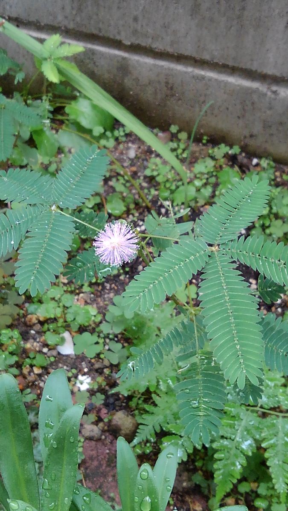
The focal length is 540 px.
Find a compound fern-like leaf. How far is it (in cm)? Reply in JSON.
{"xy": [231, 321], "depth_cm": 20.7}
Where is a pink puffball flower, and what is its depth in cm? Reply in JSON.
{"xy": [116, 243], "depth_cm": 22.6}
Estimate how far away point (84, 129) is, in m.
0.422
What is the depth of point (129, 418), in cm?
31.7
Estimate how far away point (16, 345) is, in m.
0.333
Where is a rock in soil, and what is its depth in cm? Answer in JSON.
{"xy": [124, 425], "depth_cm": 31.4}
